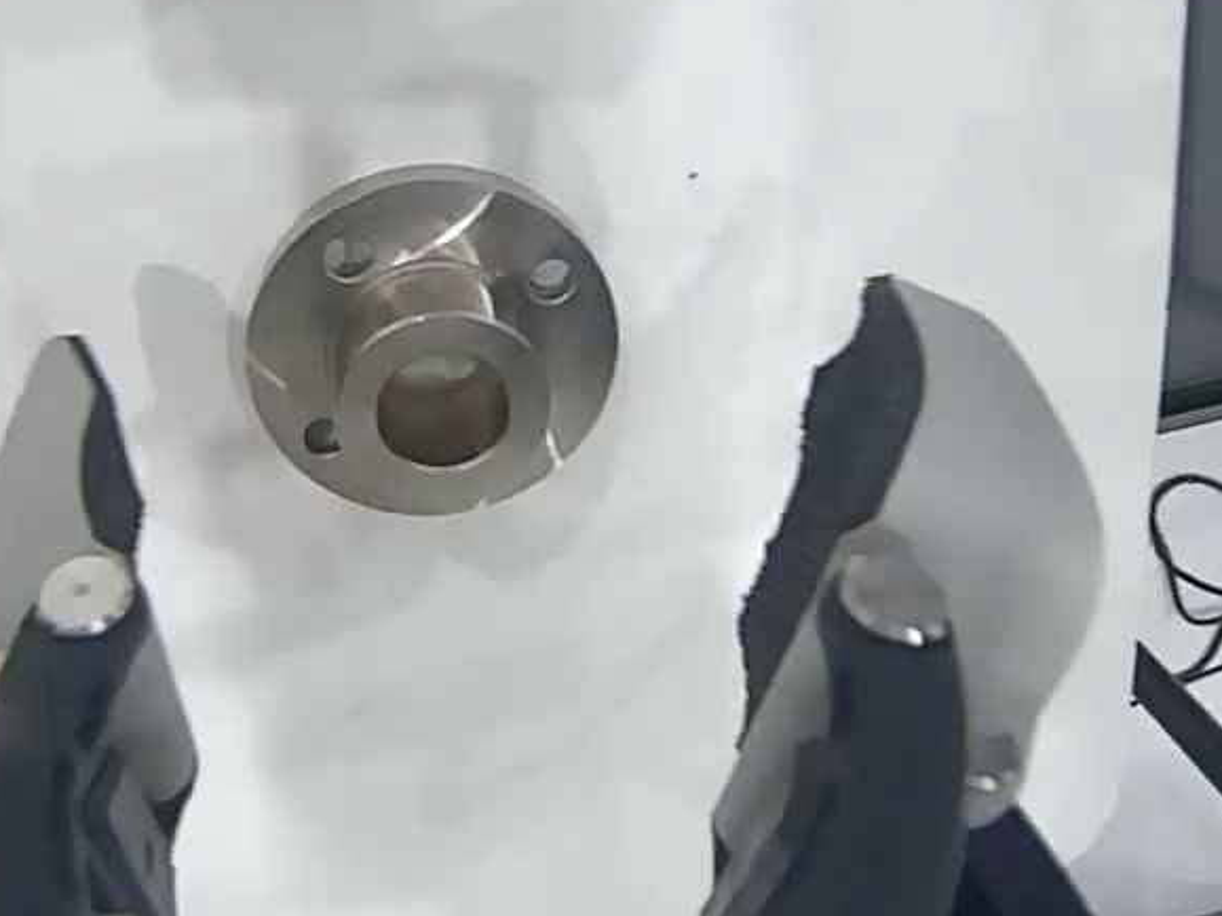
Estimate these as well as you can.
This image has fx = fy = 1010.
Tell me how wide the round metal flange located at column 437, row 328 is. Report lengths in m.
0.055 meters
